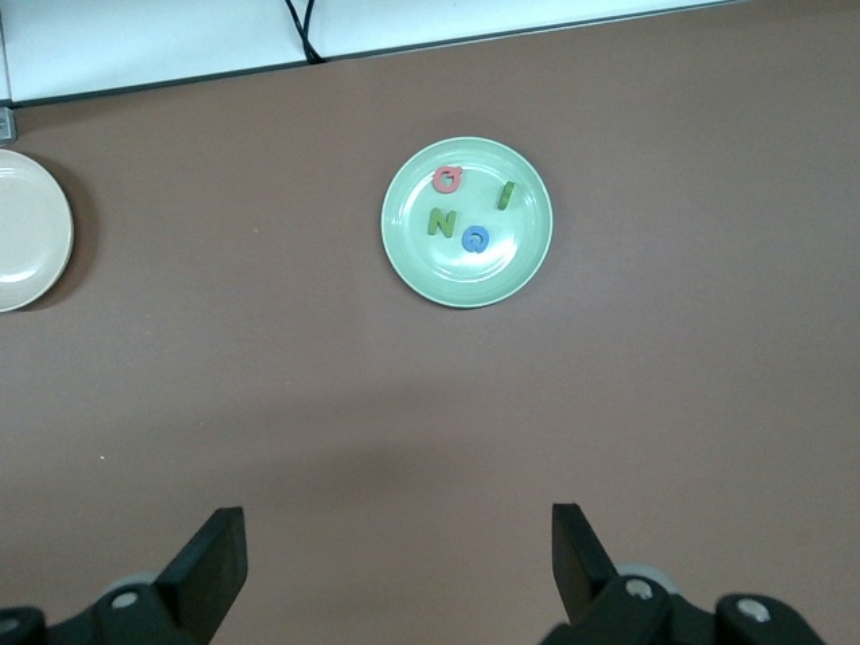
The distance of the pale mint green plate at (454, 276) from the cream-beige plate at (36, 229) is about 52.2 cm.
The pale mint green plate at (454, 276) is approximately 19.6 cm in width.
